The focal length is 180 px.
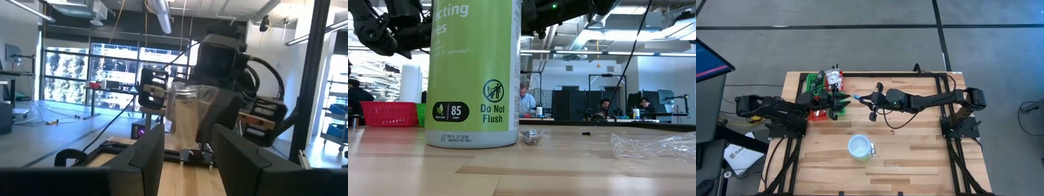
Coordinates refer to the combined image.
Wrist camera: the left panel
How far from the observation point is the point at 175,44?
14.405ft

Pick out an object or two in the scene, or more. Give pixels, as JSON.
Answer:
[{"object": "sachet", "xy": [187, 114]}]

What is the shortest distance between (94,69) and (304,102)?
15.701 ft

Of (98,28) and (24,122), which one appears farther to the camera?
(98,28)

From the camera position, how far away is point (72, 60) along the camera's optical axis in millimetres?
4612

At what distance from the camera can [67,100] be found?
4.693 m

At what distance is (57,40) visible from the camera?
15.086 feet

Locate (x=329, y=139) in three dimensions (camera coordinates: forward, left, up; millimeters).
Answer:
(3388, -3012, -767)

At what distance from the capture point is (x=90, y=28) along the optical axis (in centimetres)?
453.5

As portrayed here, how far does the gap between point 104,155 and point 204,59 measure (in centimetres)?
58.4

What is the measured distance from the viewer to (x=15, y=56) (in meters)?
3.786

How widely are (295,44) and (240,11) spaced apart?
144.4cm

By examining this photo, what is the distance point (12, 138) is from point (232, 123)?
369.7 centimetres

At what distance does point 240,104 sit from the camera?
0.636 ft

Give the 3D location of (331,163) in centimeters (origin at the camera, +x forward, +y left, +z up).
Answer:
(284.4, -256.1, -104.3)

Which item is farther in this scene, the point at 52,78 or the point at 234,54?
the point at 52,78

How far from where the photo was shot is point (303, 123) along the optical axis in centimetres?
61.4

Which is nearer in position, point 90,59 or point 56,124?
point 56,124
